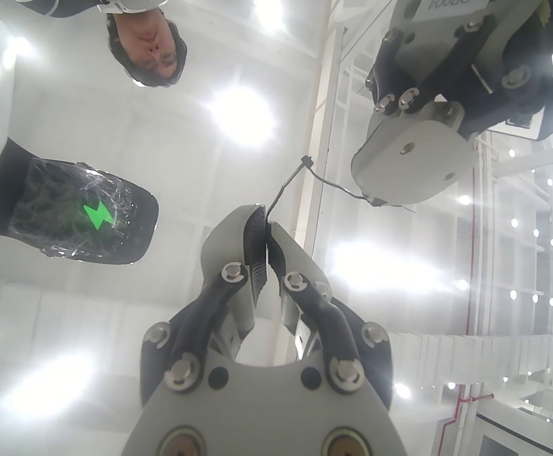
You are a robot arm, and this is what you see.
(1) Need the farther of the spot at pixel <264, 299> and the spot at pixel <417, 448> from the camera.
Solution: spot at pixel <417, 448>
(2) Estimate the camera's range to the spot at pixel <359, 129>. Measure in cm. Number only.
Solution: 341
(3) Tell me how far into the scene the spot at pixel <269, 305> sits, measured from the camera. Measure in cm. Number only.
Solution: 280
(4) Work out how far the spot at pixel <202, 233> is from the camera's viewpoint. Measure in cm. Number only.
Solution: 248
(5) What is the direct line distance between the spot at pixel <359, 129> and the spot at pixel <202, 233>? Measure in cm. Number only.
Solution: 282
